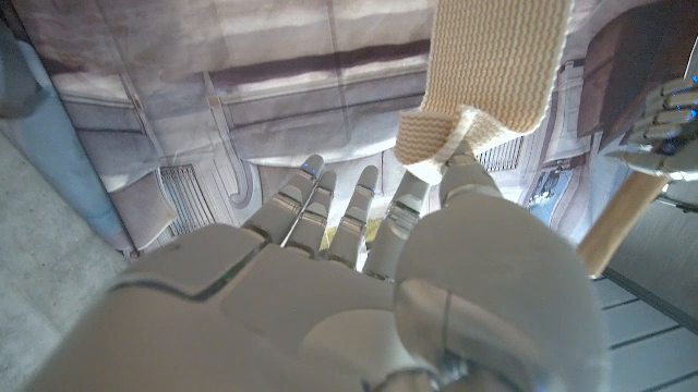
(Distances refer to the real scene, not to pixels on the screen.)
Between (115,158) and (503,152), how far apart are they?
3.436ft

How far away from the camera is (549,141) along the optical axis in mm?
754

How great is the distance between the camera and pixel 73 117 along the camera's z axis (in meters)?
0.52

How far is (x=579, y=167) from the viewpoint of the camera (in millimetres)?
820

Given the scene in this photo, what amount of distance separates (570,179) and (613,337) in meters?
1.26

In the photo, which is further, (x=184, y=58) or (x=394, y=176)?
(x=394, y=176)

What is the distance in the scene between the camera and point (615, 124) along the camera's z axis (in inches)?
32.08

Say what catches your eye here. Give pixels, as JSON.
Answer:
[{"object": "arm wrap", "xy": [496, 54]}]

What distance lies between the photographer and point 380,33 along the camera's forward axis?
57.9cm

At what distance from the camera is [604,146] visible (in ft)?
2.75

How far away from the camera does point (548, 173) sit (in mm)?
808

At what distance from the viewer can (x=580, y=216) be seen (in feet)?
3.02

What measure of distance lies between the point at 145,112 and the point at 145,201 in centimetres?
21.1

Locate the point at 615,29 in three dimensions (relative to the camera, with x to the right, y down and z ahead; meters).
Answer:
(0.764, -0.470, 0.707)

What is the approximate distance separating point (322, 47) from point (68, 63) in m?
0.52

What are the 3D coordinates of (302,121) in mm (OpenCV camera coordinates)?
(-129, -196, 618)

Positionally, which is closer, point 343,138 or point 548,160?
point 343,138
